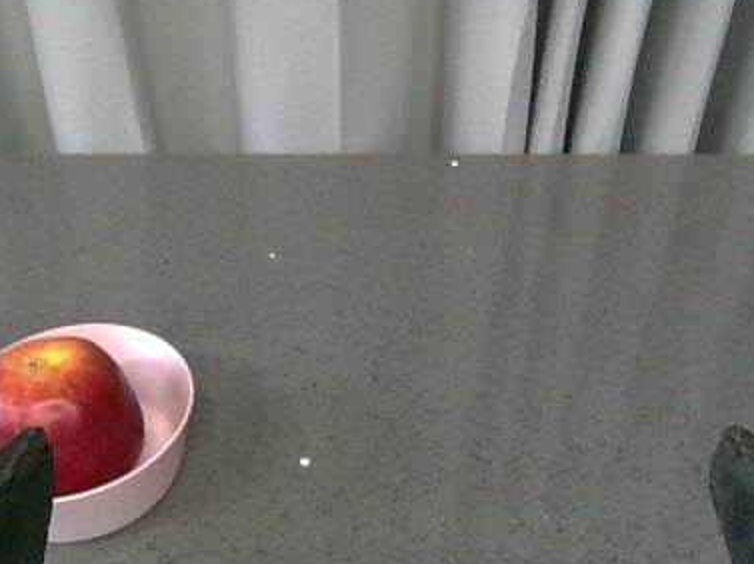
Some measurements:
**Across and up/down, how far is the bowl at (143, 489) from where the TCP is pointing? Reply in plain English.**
Along its own axes, the gripper should go toward the bowl at (143, 489) by 0.089 m left and 0.201 m down.

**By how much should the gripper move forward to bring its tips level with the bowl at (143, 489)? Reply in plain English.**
The fingertips would come level with the bowl at (143, 489) after a forward move of 0.192 m.

